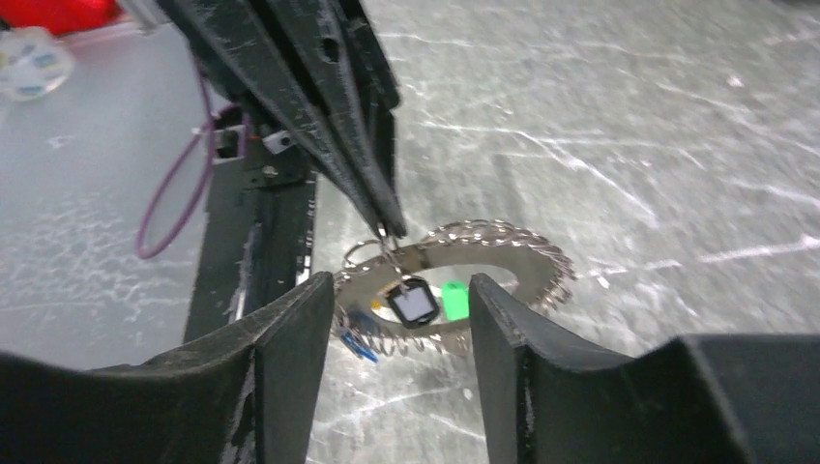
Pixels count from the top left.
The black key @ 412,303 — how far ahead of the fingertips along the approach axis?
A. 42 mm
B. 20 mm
B
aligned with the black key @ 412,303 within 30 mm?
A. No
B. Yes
A
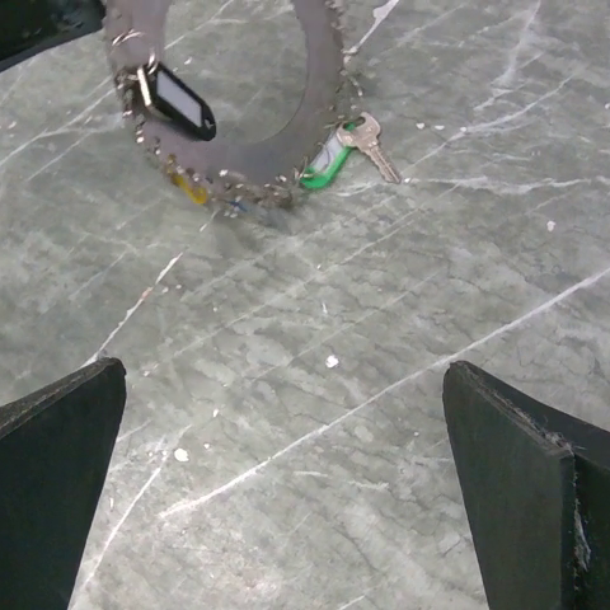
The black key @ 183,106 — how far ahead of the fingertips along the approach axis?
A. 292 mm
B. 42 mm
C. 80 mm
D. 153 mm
D
